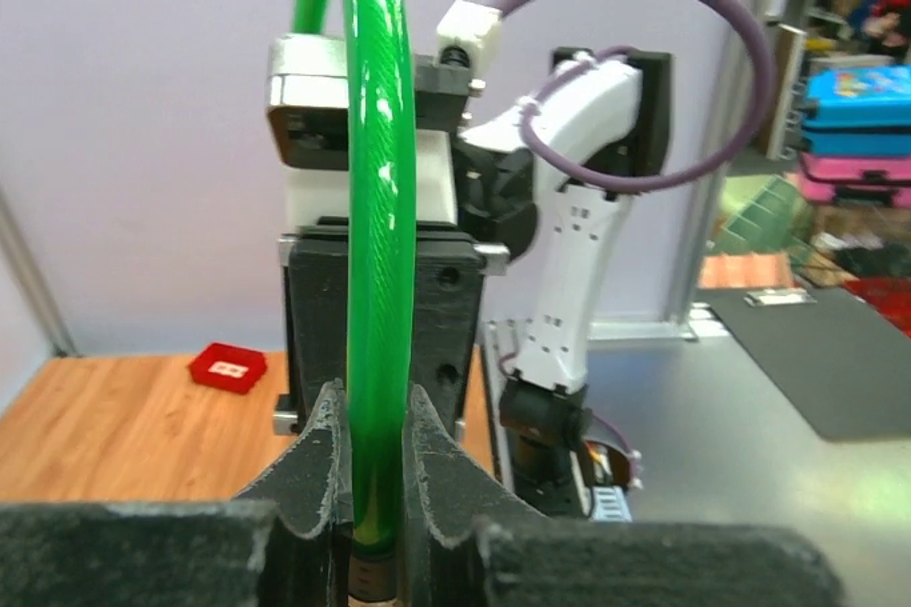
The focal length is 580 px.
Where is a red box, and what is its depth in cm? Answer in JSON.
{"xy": [227, 367], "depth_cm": 85.8}
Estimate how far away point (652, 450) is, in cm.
68.5
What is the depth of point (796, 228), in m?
2.393
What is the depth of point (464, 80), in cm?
17.3
